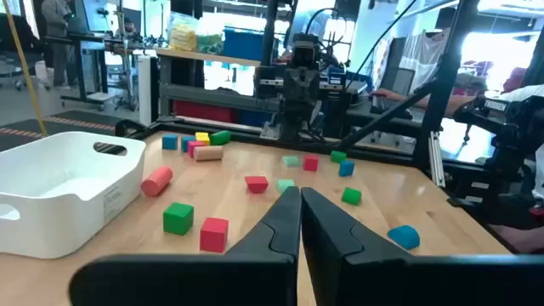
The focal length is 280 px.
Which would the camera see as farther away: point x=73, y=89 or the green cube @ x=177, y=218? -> point x=73, y=89
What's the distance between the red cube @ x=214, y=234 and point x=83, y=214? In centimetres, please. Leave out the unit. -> 14.8
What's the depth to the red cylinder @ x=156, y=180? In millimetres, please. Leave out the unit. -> 440
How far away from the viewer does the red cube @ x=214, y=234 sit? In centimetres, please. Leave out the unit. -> 33.7
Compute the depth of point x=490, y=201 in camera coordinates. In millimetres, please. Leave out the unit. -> 700
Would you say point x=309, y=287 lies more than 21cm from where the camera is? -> yes
